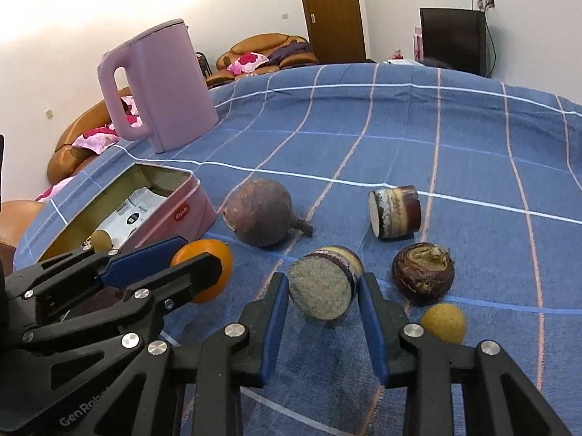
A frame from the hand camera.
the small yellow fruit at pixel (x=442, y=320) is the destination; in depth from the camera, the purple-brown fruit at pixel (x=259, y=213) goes closer
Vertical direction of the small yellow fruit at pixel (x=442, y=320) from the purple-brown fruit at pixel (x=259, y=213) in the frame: down
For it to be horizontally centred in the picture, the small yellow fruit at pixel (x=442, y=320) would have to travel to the left.
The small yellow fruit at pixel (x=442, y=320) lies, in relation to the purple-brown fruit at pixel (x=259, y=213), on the right side of it in the image.
